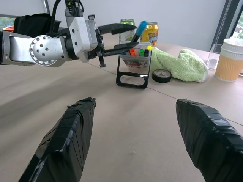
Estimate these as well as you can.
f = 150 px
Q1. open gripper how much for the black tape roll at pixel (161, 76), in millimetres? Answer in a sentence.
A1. The width of the black tape roll at pixel (161, 76) is 48 millimetres.

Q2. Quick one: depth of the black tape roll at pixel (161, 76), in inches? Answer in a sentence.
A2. The range from the camera to the black tape roll at pixel (161, 76) is 14.5 inches.

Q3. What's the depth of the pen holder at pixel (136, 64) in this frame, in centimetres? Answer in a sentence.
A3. The pen holder at pixel (136, 64) appears at a camera distance of 37.3 centimetres.

